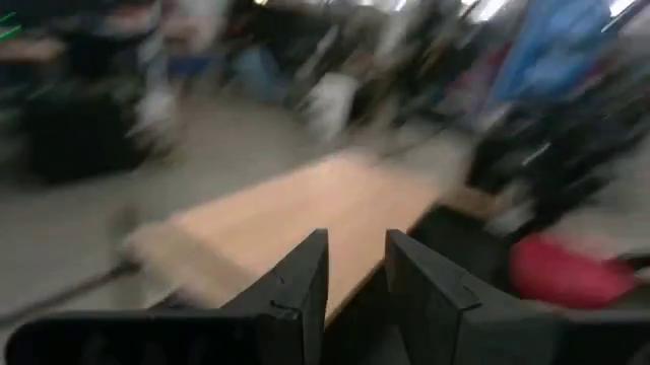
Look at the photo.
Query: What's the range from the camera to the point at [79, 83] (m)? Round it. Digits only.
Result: 1.4
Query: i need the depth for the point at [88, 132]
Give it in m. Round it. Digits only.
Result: 1.5
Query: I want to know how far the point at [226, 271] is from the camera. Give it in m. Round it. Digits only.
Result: 0.3
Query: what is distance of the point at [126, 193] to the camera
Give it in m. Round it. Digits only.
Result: 1.6
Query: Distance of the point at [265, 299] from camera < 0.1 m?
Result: yes
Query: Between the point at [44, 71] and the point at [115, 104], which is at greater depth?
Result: point at [115, 104]
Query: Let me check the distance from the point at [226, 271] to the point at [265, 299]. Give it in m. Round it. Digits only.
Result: 0.2
